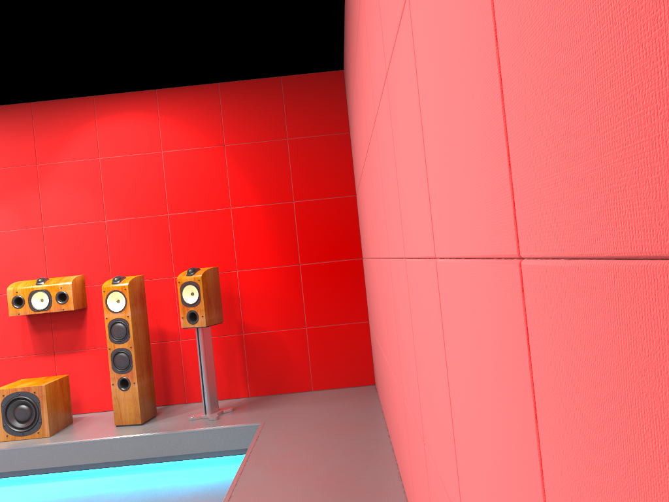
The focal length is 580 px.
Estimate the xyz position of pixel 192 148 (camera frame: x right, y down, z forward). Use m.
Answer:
(-1.13, -0.81, 4.60)

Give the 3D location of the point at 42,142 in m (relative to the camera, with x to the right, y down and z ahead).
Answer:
(-2.32, -0.86, 4.60)

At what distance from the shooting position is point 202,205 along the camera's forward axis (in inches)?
180

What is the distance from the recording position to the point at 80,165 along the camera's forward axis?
4.60m

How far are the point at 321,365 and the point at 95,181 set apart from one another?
2302mm

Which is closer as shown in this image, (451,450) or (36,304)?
(451,450)

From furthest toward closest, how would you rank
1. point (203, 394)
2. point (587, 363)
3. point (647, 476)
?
1. point (203, 394)
2. point (587, 363)
3. point (647, 476)

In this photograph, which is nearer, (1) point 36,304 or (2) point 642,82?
(2) point 642,82

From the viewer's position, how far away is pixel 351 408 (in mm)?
3930

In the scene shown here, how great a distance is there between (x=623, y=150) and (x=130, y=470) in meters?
4.12

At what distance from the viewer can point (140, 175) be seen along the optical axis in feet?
15.1

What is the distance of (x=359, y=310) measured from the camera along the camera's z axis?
4.56 meters

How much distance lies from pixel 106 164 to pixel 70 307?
115 cm

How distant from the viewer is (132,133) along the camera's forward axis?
181 inches

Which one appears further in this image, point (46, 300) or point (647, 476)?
point (46, 300)

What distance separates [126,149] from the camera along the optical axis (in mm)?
4596

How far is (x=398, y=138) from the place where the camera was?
4.78ft

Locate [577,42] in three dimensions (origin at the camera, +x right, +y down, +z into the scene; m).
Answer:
(0.16, -0.14, 0.39)

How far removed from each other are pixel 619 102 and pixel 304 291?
4.26 m

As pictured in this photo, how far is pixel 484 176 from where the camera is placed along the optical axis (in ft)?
2.19

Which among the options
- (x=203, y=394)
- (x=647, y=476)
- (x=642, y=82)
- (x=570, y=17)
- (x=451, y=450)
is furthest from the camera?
(x=203, y=394)

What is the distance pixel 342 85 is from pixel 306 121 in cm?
39

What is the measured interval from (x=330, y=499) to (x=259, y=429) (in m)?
1.24
